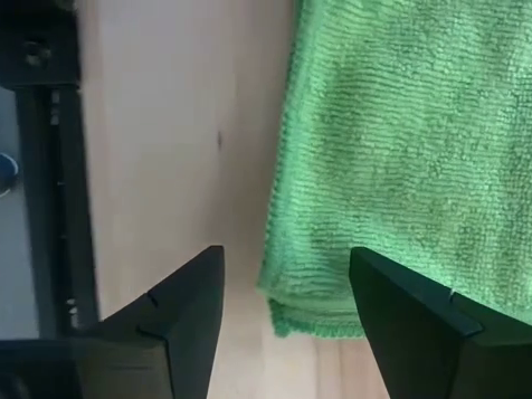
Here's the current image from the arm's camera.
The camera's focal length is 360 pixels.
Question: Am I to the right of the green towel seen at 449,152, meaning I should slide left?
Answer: No

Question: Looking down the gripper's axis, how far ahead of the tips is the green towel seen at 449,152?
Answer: 0.8 inches

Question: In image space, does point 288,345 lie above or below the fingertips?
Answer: Below

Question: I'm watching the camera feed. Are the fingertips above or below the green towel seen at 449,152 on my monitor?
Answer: Below

